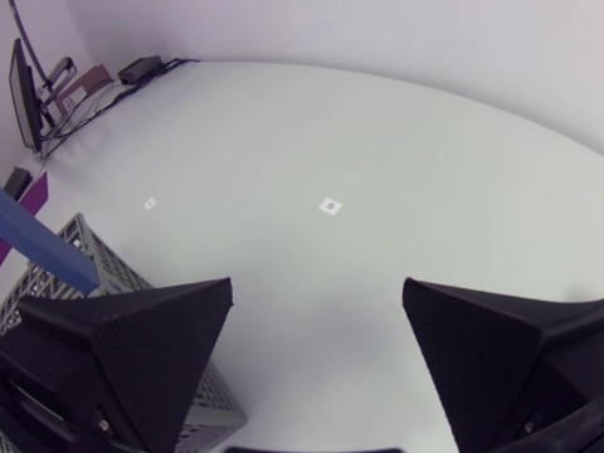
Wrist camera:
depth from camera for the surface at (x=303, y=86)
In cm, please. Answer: 43.1 centimeters
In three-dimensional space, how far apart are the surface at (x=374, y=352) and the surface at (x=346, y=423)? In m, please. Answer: 0.054 meters
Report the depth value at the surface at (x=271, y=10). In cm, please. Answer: 44.1 centimeters
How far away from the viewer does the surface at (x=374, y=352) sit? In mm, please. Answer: 179 millimeters
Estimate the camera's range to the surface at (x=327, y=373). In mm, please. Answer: 179 millimeters
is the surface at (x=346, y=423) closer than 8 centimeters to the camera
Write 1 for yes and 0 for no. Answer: 0
